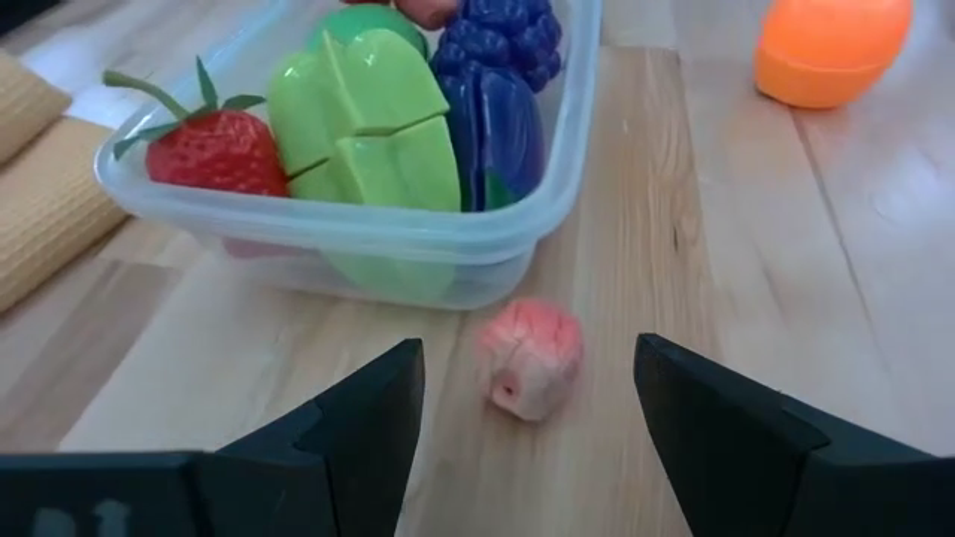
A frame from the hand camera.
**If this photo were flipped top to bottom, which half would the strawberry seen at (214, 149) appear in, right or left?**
left

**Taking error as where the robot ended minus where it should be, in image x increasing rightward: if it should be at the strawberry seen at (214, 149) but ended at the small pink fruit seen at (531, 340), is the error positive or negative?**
positive

